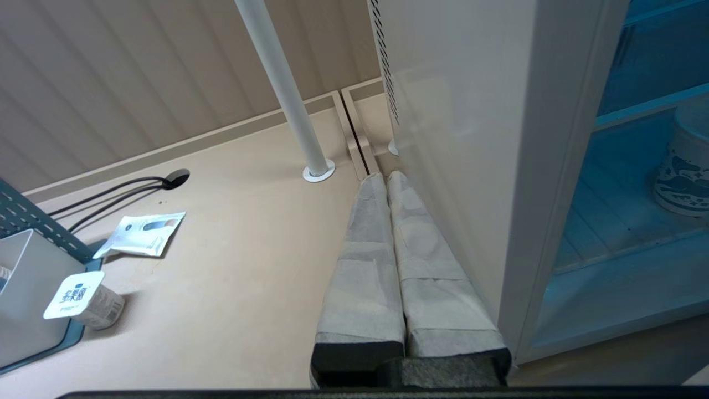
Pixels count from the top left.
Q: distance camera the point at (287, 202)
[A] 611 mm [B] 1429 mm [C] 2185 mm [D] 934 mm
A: A
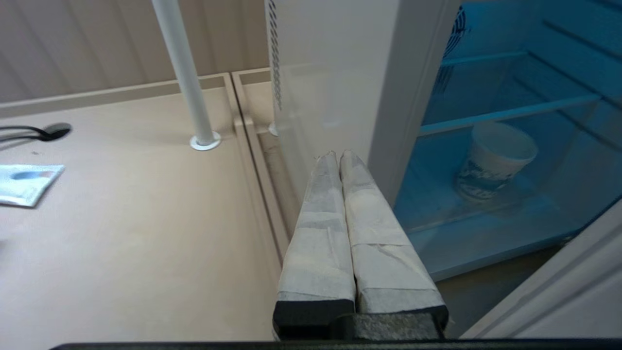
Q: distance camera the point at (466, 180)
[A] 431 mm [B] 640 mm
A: A
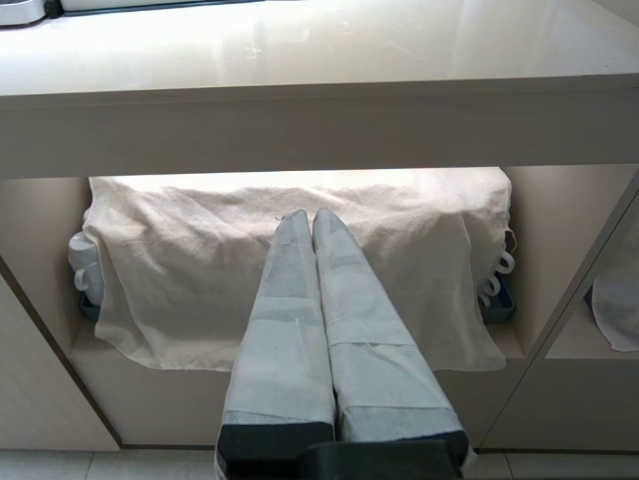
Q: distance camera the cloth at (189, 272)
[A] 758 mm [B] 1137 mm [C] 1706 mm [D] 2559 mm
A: A
